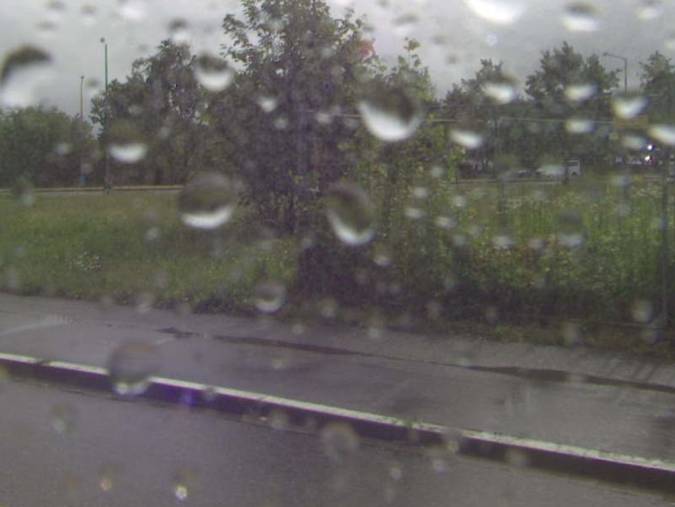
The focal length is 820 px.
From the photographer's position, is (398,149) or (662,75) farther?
(662,75)

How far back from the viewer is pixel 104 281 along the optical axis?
965 cm

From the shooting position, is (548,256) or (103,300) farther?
(103,300)

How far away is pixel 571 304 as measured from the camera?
7456mm

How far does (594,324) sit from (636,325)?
369mm

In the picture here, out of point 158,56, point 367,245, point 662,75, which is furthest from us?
point 662,75

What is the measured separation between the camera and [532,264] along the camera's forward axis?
26.0 feet

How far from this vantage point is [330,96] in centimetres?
1666

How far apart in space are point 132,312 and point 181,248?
15.9ft

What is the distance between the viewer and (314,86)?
572 inches

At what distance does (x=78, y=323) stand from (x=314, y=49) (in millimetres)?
7332

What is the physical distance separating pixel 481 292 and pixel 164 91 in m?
48.2

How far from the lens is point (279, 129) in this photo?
15741 mm

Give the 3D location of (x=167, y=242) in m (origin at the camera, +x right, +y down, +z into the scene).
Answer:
(-2.97, -0.19, 14.16)

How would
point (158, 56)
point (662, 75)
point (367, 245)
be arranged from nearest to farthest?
point (367, 245)
point (158, 56)
point (662, 75)

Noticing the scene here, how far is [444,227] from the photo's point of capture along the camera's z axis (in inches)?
318

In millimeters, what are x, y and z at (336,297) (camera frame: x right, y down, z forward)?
(-19, 419, 8384)

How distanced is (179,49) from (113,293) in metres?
47.5

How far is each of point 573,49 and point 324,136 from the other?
52226 mm

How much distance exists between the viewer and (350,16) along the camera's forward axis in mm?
15739

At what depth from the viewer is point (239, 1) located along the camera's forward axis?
15.9m

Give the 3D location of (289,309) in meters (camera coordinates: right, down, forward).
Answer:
(-0.47, 0.51, 8.03)

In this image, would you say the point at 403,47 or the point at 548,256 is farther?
the point at 403,47
